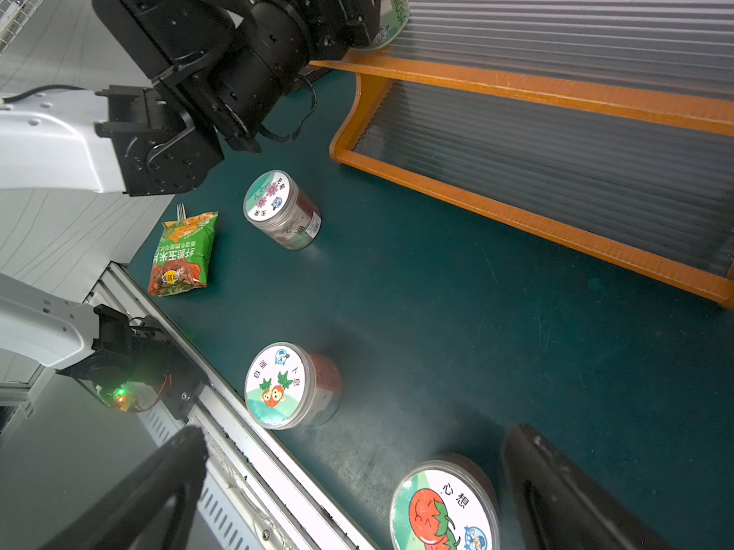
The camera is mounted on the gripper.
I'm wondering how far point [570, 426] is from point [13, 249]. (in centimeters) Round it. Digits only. 87
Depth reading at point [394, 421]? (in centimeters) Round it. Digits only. 37
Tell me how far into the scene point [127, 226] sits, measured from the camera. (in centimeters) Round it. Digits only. 65
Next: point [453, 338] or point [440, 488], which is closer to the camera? point [440, 488]
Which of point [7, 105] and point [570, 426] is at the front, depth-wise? point [7, 105]
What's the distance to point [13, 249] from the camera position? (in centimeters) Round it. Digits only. 53
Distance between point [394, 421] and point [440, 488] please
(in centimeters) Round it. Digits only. 11
